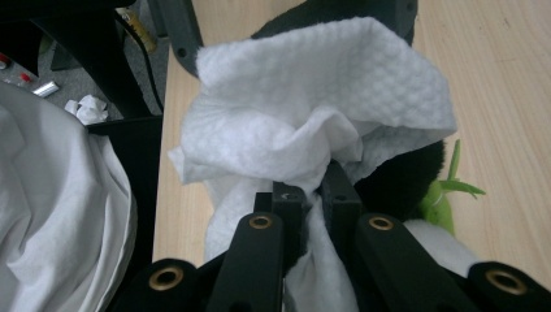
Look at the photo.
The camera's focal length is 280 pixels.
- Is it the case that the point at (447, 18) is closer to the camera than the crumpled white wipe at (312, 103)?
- No.
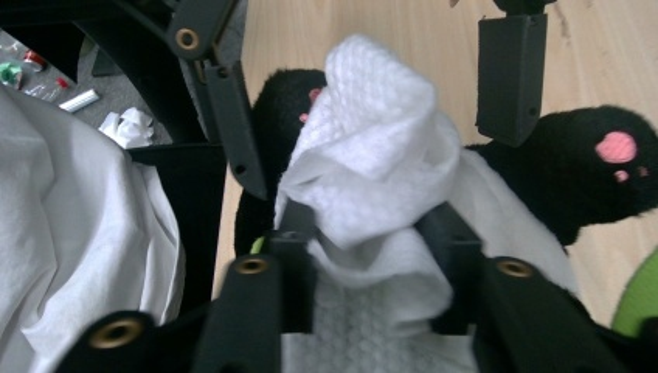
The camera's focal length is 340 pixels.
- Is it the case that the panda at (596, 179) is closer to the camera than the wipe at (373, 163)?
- No.
